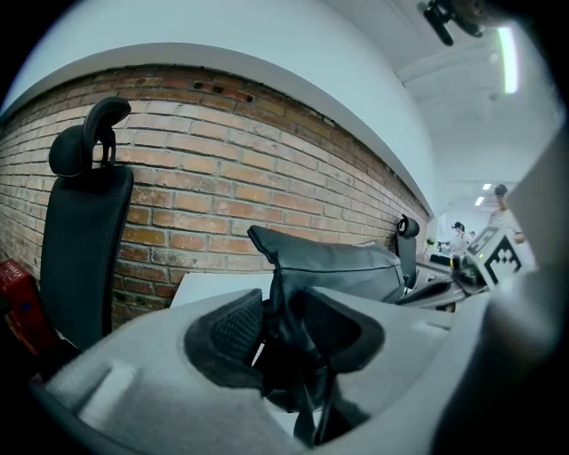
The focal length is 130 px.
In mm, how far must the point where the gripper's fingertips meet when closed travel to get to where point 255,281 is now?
359

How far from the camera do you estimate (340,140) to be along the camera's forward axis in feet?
1.83

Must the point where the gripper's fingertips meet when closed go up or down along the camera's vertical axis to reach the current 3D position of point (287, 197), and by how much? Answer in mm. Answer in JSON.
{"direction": "up", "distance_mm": 154}

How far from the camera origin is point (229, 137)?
36.2cm

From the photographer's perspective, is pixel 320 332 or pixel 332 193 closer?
pixel 320 332

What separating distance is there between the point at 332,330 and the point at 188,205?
1.406 feet

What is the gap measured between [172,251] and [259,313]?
39.7cm

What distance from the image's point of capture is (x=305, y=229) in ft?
1.72

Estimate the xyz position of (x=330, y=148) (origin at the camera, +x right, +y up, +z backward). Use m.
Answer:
(0.204, 0.345, -0.537)

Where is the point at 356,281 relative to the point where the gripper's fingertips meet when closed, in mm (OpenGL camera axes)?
(70, -7, -19)

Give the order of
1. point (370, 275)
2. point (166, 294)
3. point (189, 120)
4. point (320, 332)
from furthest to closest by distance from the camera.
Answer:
point (166, 294) → point (189, 120) → point (370, 275) → point (320, 332)

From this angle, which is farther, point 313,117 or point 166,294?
point 313,117

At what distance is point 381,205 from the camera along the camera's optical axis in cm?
78.0

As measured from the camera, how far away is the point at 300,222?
509 mm

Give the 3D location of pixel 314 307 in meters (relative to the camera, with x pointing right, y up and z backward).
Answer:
(0.020, -0.056, -0.083)

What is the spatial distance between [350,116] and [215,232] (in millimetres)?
672

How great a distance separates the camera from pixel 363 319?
50 millimetres

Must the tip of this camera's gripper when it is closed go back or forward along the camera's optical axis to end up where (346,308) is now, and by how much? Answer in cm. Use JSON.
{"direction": "back", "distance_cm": 4.8}

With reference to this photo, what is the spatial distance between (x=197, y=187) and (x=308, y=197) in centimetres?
38.3

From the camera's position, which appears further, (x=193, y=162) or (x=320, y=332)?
(x=193, y=162)

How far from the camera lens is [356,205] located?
0.65 m

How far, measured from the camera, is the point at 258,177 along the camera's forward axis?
420mm

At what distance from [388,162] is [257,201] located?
0.84 metres

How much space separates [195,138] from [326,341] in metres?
0.51

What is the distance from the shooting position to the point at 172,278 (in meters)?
0.33

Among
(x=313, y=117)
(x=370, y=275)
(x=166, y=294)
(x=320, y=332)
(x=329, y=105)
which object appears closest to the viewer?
(x=320, y=332)

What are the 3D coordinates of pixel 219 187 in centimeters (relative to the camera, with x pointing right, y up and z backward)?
(-19.7, 11.3, -37.2)
